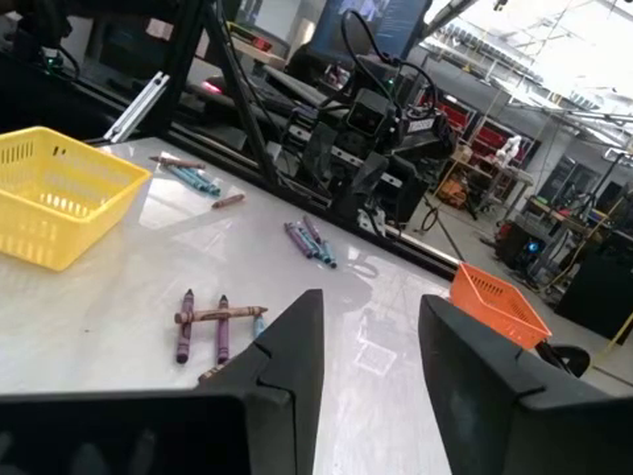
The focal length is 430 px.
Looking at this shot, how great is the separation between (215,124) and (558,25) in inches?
152.53

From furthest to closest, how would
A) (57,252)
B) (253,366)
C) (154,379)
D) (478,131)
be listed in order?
(478,131), (57,252), (154,379), (253,366)

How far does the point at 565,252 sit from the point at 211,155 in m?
3.176

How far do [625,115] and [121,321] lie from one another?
450.3 cm

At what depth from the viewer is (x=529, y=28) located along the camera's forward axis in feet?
11.840

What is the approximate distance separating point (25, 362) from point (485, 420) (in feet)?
0.859

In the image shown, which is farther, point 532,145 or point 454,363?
point 532,145

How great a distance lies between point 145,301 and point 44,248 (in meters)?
0.087

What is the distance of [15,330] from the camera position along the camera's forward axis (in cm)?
25.7

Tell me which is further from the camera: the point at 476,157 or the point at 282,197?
the point at 476,157

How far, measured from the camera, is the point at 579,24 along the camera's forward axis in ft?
11.476

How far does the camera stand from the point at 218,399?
35mm

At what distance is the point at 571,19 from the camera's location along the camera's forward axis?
11.490 feet

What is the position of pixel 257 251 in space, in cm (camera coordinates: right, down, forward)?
(-6.6, 1.6, 48.8)

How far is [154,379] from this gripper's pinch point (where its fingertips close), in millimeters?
219

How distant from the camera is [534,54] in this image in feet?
12.035

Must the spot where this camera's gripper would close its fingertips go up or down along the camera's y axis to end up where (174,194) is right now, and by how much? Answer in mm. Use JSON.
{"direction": "up", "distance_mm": 72}

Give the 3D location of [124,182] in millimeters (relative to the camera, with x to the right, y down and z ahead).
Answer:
(-194, -56, 438)

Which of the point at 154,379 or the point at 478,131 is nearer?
the point at 154,379

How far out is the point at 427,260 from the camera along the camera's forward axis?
721 mm

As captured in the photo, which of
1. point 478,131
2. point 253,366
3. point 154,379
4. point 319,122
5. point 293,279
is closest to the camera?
point 253,366

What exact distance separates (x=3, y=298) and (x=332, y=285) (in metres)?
0.309

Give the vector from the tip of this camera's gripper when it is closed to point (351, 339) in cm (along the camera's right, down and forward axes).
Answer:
(1.8, 7.9, 29.6)

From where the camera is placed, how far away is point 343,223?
0.702 meters

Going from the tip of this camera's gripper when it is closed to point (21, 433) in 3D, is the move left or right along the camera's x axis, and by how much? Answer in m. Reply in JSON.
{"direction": "left", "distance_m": 0.040}

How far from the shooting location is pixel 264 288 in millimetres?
425

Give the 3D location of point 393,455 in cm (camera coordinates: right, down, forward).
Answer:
(5.5, 15.5, 29.5)
